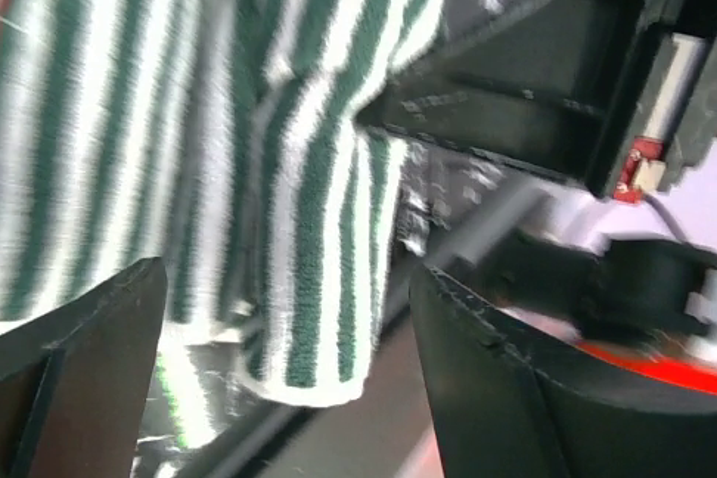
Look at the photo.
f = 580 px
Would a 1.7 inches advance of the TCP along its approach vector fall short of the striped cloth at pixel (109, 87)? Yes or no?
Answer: yes
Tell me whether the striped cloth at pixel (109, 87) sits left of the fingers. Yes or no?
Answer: yes
